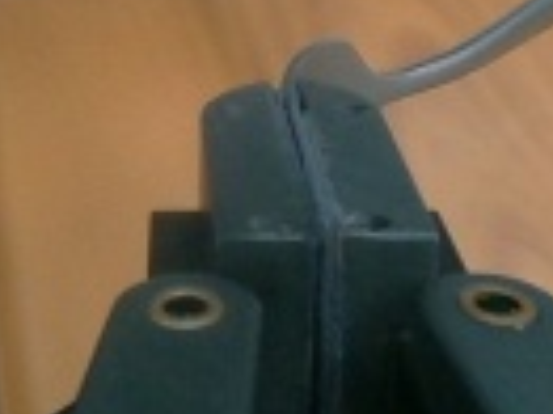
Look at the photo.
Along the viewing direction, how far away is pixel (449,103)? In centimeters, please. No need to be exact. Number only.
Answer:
29
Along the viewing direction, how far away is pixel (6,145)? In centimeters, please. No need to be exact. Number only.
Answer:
29
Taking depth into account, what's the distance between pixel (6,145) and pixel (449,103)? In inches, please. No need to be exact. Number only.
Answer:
5
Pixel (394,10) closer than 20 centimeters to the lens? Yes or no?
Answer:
No.
